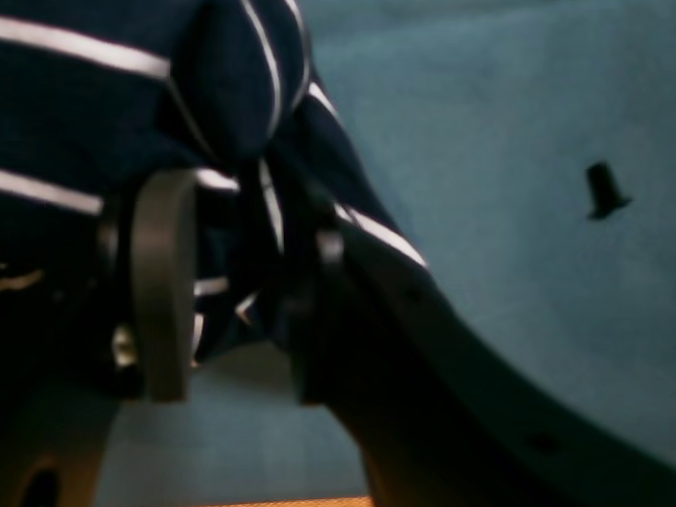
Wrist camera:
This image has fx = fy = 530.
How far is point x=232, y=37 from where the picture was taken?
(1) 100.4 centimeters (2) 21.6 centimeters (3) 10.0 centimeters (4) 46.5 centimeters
(3)
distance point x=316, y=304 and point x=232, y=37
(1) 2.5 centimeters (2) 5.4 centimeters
(2)
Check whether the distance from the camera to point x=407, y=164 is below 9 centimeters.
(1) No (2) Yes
(1)
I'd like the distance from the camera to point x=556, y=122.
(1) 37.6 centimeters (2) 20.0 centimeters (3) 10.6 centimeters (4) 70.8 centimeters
(2)
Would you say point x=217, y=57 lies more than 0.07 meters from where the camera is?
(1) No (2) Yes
(2)
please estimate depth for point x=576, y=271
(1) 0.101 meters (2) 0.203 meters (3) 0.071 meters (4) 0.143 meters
(2)
